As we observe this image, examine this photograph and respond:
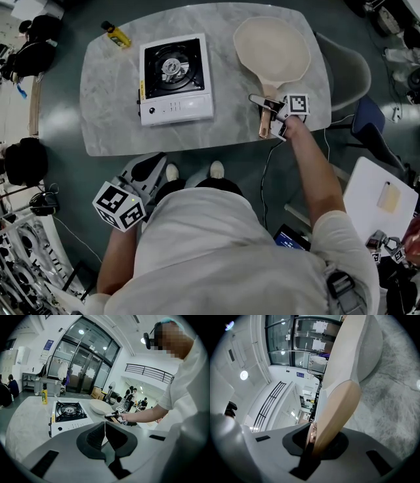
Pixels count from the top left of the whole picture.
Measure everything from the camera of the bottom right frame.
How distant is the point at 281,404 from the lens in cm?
235.8

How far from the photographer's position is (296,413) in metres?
4.839

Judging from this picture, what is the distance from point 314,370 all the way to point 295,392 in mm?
2463

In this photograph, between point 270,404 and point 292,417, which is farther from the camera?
point 292,417

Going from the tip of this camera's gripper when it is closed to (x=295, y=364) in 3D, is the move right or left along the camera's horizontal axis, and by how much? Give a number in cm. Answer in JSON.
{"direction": "left", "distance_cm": 120.3}

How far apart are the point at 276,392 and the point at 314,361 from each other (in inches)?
117.03

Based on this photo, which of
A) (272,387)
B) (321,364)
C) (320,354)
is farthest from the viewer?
(272,387)

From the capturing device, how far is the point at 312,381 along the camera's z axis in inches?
112.39

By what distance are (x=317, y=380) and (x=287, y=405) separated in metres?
2.839

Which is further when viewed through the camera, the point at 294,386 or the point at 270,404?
the point at 294,386

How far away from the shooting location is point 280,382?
3230 millimetres

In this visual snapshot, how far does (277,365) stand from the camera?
2439 millimetres

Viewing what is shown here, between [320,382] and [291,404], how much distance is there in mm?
3291

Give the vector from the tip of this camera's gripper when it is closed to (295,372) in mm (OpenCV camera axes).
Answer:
(-1157, -1558, 2452)

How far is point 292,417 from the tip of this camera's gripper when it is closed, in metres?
5.294

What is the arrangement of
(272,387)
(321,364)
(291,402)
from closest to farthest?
1. (321,364)
2. (272,387)
3. (291,402)

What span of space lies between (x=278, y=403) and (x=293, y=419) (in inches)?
129.71

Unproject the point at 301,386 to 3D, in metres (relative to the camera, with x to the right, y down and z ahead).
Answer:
(-1.062, -0.847, 3.477)

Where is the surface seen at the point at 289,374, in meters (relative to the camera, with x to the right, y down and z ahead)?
(-1.640, -1.496, 2.740)

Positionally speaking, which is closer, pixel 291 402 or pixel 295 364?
pixel 295 364

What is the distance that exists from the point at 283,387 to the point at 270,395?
3.370ft

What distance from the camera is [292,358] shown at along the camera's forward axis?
211.8cm

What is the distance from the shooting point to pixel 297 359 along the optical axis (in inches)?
88.14

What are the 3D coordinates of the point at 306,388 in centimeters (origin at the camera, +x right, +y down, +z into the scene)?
(-63.0, -67.3, 326.8)

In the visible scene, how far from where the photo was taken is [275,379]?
10.522ft

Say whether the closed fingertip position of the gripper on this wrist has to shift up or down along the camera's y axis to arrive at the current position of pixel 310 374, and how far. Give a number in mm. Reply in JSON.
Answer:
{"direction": "up", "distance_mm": 1345}

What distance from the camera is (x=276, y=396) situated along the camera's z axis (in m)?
2.628
